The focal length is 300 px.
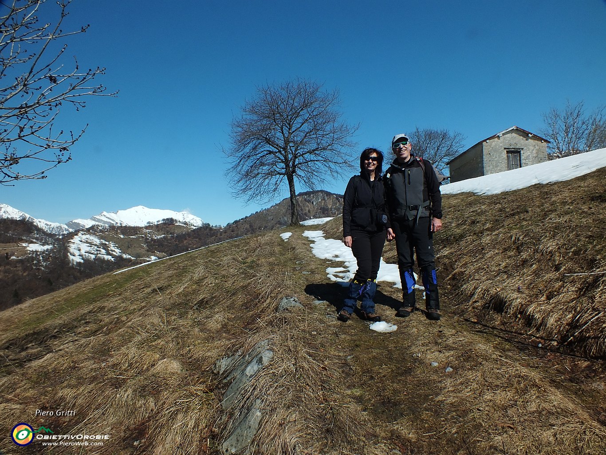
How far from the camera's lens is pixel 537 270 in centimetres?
384

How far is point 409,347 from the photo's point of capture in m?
3.21

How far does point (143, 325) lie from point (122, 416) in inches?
73.1

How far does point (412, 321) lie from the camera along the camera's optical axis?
3820mm

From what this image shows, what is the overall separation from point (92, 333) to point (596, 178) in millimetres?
9793

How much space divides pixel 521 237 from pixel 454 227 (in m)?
2.00

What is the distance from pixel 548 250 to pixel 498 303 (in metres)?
1.14

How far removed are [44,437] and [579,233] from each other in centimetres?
659

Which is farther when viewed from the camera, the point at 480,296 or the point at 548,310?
the point at 480,296

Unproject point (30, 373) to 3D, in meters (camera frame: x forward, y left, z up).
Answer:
(3.86, 3.54, -1.90)

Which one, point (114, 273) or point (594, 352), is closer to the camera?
point (594, 352)

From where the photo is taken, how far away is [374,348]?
329 cm

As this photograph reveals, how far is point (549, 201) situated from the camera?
565cm

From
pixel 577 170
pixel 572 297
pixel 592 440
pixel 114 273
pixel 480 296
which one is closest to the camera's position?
pixel 592 440

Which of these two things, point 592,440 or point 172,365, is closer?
point 592,440

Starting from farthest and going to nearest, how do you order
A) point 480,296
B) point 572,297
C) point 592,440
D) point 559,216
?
point 559,216 > point 480,296 > point 572,297 > point 592,440

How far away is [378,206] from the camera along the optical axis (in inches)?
158

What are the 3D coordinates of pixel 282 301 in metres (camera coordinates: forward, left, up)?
(4.54, 0.31, -1.13)

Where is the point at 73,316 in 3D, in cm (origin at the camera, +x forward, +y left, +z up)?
(623, 480, -186)

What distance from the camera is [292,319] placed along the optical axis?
390 centimetres

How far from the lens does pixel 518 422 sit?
2.05 meters

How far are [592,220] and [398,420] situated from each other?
4304 mm

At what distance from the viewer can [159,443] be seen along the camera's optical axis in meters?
2.37
